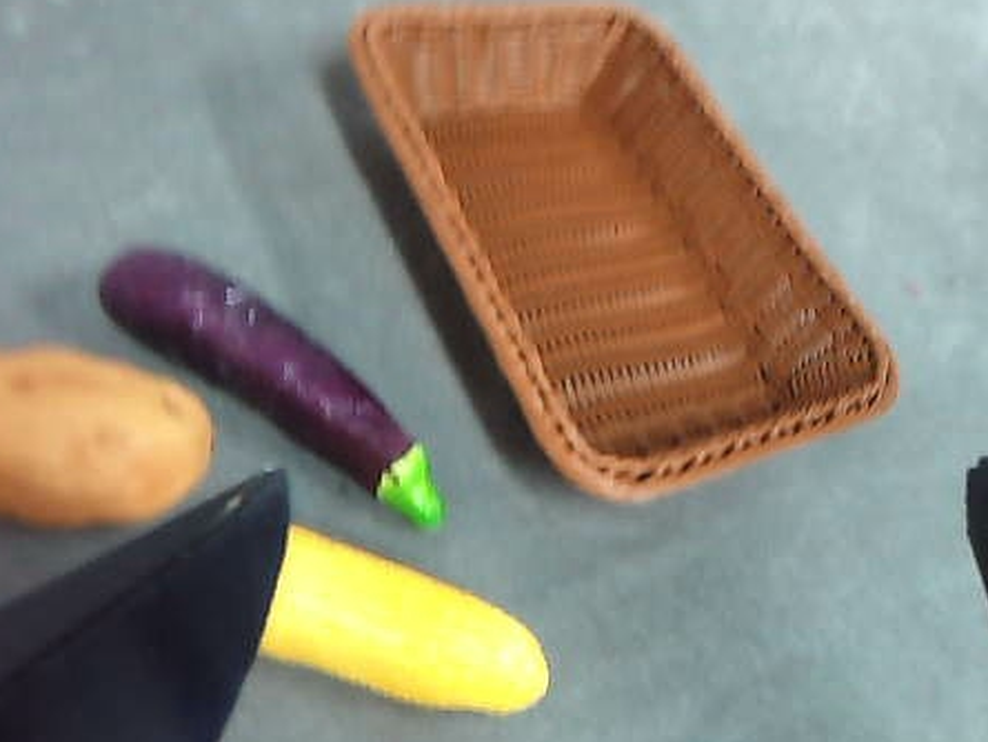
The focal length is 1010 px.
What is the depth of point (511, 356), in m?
0.415
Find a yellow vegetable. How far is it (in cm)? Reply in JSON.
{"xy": [407, 632], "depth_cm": 35.0}
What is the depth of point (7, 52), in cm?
49.0
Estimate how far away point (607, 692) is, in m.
0.403
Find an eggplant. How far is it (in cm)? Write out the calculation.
Pixel: (258, 361)
Edges: (112, 260), (429, 470)
Size in the image = √((429 - 112)² + (470 - 260)²) = 380 px
Physical size ≈ 15.3 cm
Depth = focal length × physical size / size in the image = 1010 × 15.3 / 380 = 40.7 cm
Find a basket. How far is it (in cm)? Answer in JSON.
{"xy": [616, 236], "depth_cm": 56.3}
